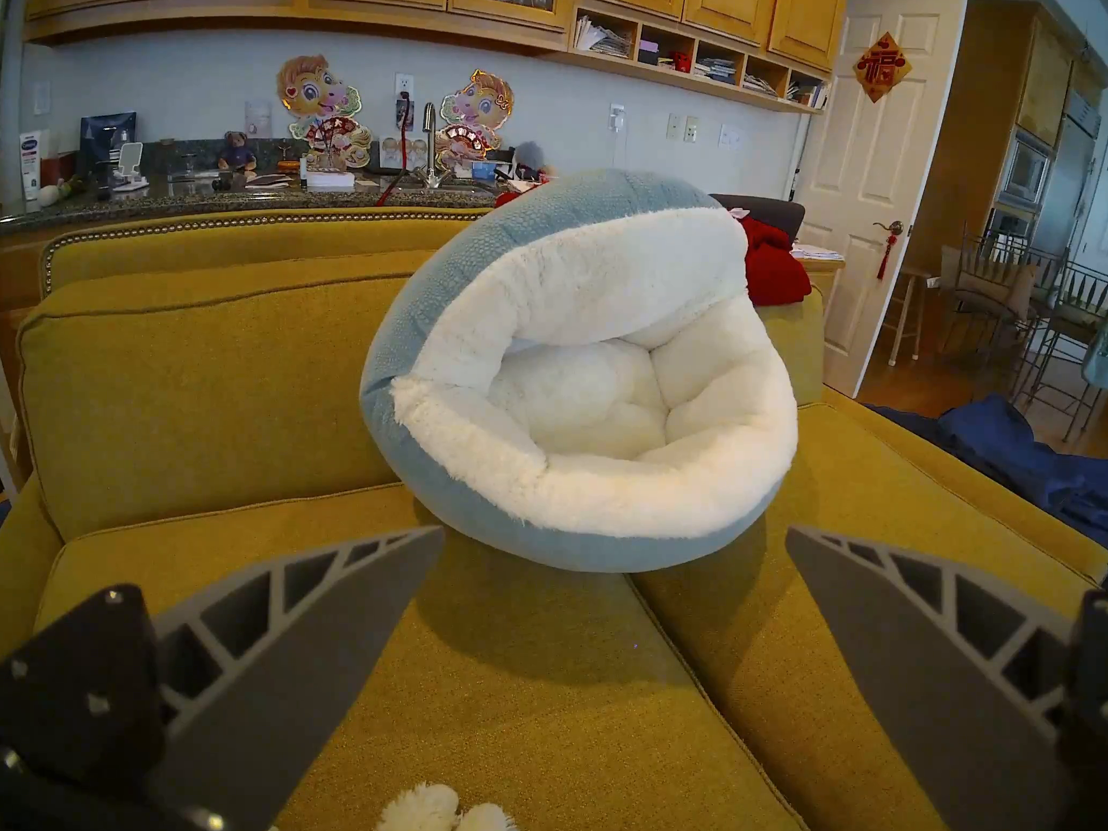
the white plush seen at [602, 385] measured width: 9.6 inches.
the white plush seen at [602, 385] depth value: 25.0 inches.
